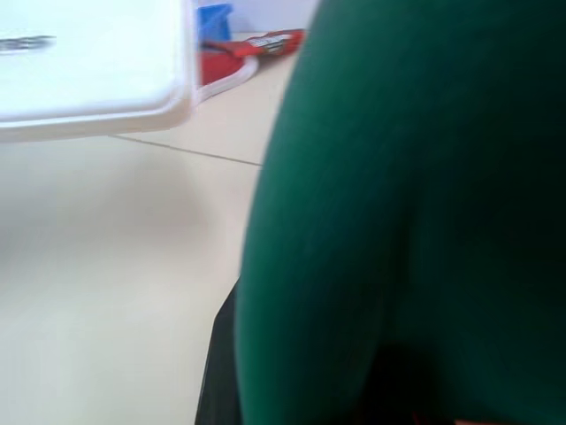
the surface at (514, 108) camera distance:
54 mm
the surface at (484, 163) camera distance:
56 mm
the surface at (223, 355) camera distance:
61 mm
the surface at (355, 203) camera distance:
62 mm
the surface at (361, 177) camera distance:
64 mm
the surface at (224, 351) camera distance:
61 mm
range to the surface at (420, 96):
57 mm
